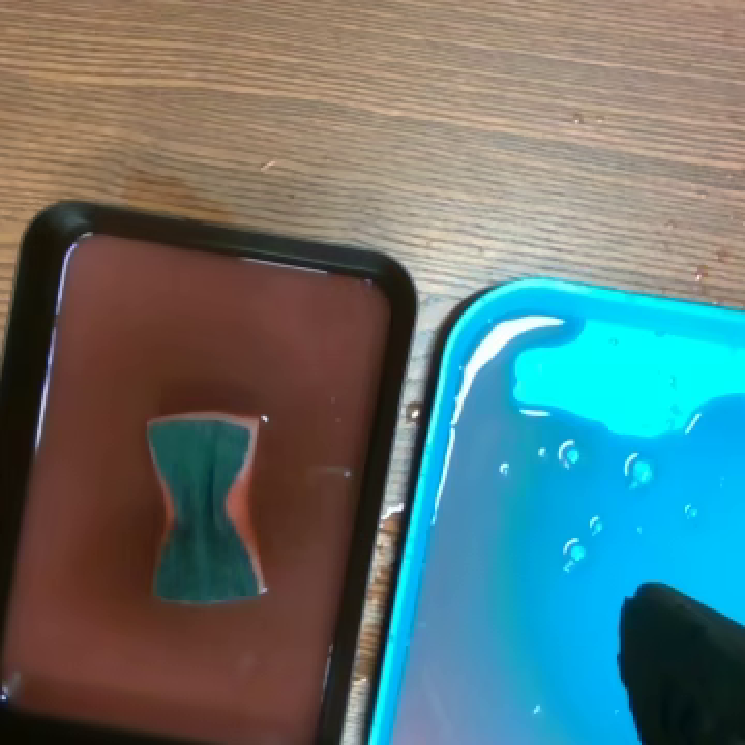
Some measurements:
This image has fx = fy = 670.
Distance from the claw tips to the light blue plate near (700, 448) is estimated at 32.7 cm.
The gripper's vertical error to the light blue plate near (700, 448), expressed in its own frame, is 11.4 cm down.
